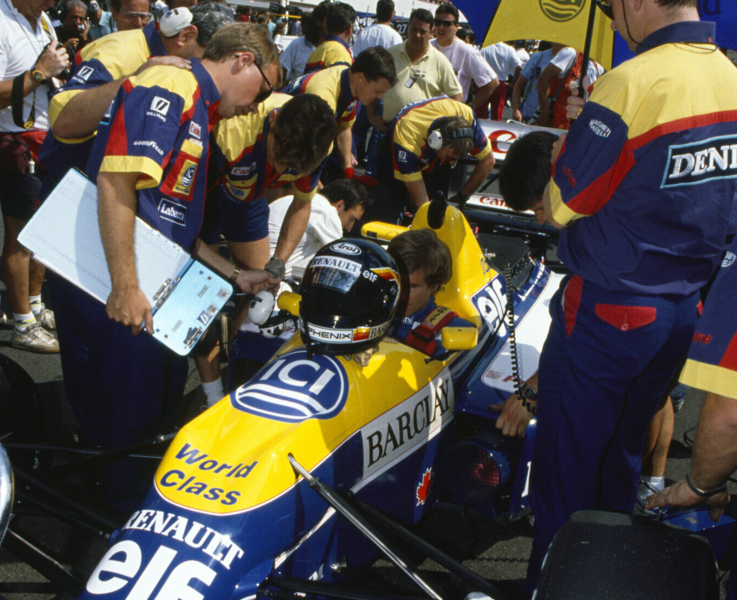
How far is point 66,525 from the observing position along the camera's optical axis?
2.88 m

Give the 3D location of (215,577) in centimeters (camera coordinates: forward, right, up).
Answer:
(170, -35, -65)

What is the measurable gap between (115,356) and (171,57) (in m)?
1.10

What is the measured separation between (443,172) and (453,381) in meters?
2.79

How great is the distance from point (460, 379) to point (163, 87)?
4.77 feet

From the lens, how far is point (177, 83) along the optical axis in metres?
2.34

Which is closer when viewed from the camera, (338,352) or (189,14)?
(338,352)

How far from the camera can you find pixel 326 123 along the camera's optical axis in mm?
2806

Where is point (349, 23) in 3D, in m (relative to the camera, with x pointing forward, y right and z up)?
(6.56, -0.17, 2.55)

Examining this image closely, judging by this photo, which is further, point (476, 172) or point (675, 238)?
point (476, 172)

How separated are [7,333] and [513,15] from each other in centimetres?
351

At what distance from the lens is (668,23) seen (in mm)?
1866

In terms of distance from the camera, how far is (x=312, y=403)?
2.06 metres

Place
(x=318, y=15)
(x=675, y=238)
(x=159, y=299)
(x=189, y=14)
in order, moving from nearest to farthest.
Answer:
(x=675, y=238)
(x=159, y=299)
(x=189, y=14)
(x=318, y=15)

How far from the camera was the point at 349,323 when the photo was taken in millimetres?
2130

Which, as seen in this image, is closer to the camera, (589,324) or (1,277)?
(589,324)

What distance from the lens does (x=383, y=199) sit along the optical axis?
17.9 feet

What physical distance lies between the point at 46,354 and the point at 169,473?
2769 mm

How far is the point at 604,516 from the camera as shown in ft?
5.30

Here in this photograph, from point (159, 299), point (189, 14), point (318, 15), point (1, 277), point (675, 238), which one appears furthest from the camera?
point (318, 15)

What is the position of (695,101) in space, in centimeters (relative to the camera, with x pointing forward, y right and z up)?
(178, 83, 50)

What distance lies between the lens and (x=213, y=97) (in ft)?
8.12

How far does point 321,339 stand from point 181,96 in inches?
36.5
